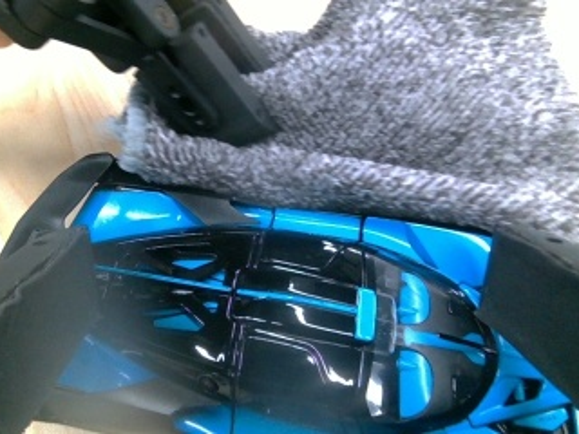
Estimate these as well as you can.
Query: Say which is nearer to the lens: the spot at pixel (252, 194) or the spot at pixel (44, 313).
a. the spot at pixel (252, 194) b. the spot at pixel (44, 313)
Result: b.
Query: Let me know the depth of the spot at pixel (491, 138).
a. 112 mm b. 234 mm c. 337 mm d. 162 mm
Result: a.
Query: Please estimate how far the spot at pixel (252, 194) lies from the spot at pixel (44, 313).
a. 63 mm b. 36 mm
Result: a.
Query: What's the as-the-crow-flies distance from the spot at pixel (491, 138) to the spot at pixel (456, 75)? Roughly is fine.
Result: 21 mm.
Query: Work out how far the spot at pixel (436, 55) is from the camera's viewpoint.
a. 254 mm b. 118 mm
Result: b.
